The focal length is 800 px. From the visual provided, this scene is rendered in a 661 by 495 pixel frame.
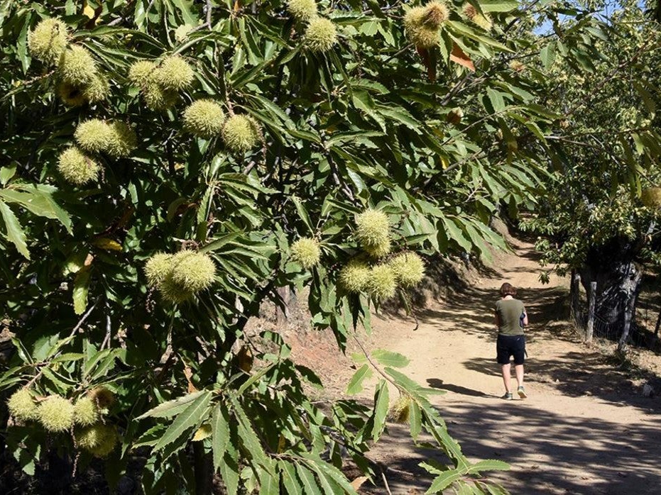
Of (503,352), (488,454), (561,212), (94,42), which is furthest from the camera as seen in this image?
(561,212)

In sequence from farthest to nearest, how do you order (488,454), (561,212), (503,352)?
(561,212) → (503,352) → (488,454)

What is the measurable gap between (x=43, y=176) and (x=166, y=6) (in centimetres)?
76

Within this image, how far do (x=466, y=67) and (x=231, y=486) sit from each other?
167 centimetres

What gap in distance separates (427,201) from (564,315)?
16.2 metres

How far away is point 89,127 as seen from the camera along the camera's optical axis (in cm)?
262

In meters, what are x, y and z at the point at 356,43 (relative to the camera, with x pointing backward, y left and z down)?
(-2.98, -0.10, -0.76)

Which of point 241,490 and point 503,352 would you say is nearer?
point 241,490

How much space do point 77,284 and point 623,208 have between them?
11.7 meters

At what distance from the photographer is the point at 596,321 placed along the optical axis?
16.6 metres

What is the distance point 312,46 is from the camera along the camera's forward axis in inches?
106

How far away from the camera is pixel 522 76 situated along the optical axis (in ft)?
13.5

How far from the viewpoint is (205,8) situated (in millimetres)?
3265

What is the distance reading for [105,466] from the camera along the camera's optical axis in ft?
10.6

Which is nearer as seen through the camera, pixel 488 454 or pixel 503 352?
pixel 488 454

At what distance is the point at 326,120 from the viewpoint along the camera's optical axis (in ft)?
10.7

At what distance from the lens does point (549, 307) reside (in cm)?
2069

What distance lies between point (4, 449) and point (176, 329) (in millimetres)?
2628

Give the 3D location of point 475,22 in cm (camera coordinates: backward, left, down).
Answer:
(-312, -57, -88)

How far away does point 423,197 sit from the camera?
3542 mm

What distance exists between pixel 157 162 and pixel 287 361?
3.03 feet

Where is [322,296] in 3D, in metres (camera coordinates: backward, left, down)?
(-2.65, 0.03, 0.16)

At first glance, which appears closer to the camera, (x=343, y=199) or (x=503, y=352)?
(x=343, y=199)
